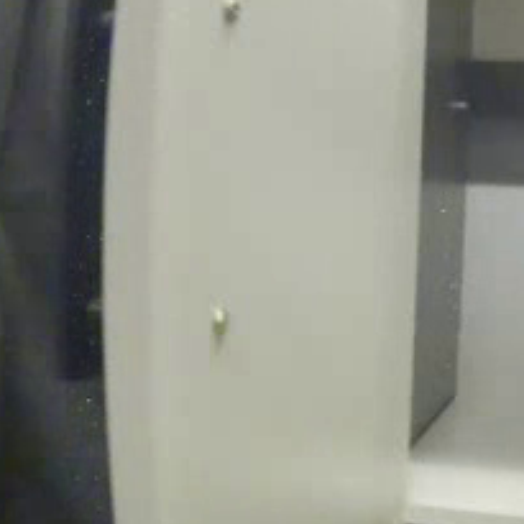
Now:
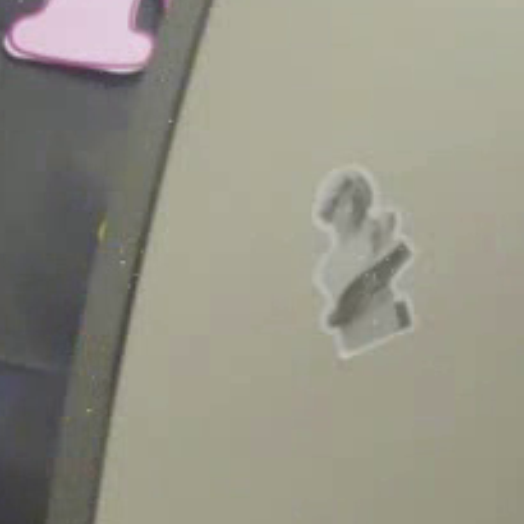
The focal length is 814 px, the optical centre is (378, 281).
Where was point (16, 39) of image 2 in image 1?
out of view
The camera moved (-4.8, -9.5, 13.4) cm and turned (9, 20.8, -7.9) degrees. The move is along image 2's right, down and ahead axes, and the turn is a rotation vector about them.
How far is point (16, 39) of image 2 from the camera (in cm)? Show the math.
In image 1: out of view, so can't triangulate
Depth ≈ 86.7 cm
